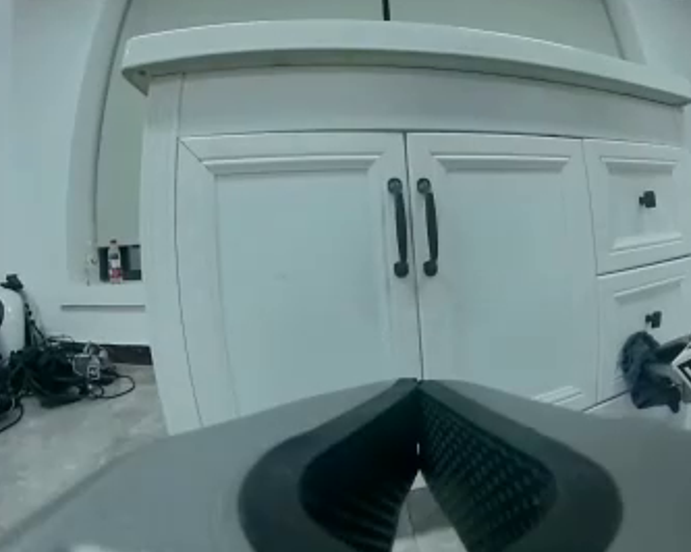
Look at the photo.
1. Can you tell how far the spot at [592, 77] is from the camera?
329 mm
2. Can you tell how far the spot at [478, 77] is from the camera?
352 mm
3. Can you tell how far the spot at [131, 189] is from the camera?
1521 mm
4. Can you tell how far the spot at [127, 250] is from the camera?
1556 mm
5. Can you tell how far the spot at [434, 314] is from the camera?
381 mm
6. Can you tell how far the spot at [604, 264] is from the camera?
382 mm
